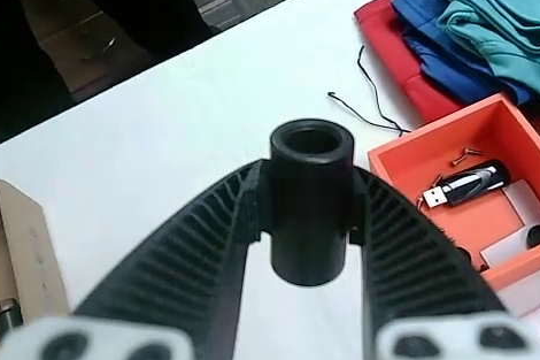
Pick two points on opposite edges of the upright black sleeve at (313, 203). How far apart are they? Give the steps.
True size ≈ 2.1 cm
Endpoints: (271, 203), (354, 203)
Apparent size = 354 - 271 = 83 px
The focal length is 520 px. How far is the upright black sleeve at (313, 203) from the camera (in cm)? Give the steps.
Depth = focal length × true size / apparent size = 520 × 2.1 / 83 = 13.2 cm
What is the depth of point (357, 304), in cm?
32.9
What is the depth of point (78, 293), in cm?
36.3
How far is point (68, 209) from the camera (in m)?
0.399
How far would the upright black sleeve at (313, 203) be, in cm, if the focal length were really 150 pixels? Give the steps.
Depth = focal length × true size / apparent size = 150 × 2.1 / 83 = 3.8 cm
